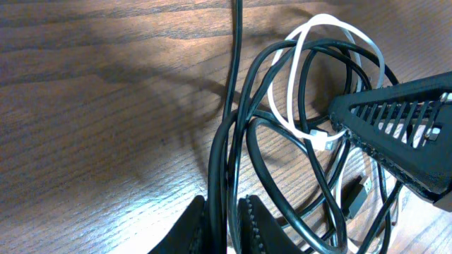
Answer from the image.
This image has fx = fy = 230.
- Measured only along the gripper's pointing direction, how far away from the fingertips is the plug seen at (x=355, y=200)? Measure in cm. Roughly is fine. Tell me briefly.
- Around 7 cm to go.
- The plug seen at (x=355, y=200), left or right of the fingertips, and how much? Measure in cm. Roughly is fine. Tell me briefly.
- 11 cm to the right, approximately.
